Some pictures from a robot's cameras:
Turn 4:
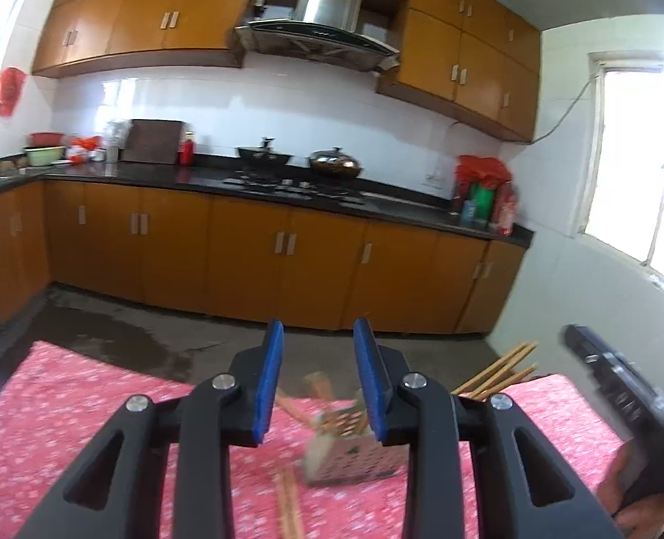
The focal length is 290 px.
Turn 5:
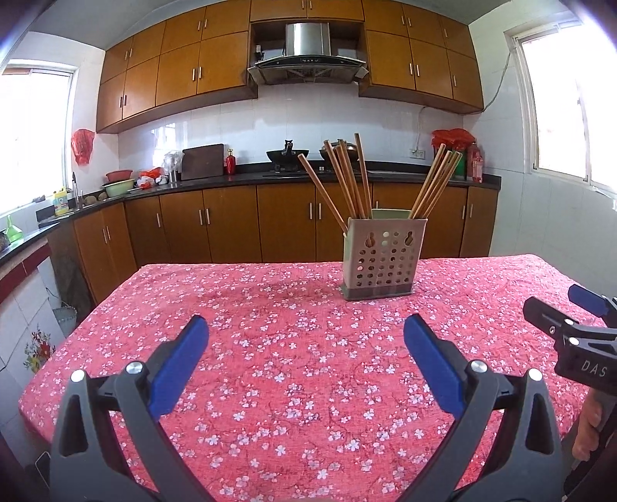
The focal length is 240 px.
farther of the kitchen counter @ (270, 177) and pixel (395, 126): pixel (395, 126)
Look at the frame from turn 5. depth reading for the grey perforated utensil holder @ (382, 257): 1.2 feet
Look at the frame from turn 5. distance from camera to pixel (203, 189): 4.7 feet
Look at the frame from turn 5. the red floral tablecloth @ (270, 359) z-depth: 0.9 feet
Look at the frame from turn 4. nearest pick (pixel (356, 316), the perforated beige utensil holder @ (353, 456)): the perforated beige utensil holder @ (353, 456)
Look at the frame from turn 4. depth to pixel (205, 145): 5.3 feet
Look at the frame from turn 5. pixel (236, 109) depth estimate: 5.7 feet
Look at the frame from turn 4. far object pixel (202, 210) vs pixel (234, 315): pixel (234, 315)
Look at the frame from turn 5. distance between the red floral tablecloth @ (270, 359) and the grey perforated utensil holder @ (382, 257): 0.8 feet
